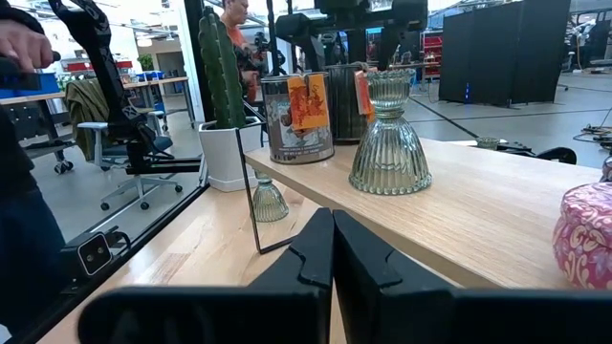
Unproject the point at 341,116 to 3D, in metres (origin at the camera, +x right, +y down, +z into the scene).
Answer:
(0.045, -0.069, 0.385)

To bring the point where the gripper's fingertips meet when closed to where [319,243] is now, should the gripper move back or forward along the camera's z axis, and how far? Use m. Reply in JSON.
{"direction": "back", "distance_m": 0.031}

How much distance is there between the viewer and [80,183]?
3.174 metres

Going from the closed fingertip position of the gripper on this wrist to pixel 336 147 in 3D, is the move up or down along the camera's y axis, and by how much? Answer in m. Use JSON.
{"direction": "up", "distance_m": 0.049}

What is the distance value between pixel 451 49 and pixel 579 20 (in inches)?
87.22

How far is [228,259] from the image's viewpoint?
0.433 m

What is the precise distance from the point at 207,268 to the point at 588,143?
3.893 m

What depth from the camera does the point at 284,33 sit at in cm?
40.2

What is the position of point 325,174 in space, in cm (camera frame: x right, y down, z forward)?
(1.9, 0.2, 30.1)

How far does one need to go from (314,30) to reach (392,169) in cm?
24.7

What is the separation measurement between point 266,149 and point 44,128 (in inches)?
151.95

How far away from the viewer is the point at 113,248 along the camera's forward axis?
44.8cm

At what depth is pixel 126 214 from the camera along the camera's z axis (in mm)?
2393

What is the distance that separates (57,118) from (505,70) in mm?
5714

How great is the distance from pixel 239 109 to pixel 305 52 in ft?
0.939

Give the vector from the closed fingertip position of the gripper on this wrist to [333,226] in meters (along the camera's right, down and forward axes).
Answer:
(-0.003, -0.003, -0.020)

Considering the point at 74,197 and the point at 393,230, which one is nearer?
the point at 393,230

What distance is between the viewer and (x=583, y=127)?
343.6 cm

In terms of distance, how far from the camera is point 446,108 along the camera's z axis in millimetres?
5020

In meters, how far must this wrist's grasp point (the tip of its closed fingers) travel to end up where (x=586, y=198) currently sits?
0.109

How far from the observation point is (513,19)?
4.192m

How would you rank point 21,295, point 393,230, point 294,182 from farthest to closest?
point 21,295, point 294,182, point 393,230

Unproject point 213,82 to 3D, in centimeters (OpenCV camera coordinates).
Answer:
(-18.4, -18.0, 62.3)

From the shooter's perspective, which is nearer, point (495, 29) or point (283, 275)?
point (283, 275)

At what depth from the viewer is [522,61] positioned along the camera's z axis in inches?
170.77

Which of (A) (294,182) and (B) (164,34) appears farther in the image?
(B) (164,34)

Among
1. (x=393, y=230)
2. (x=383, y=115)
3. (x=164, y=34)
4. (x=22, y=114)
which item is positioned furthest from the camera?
(x=164, y=34)
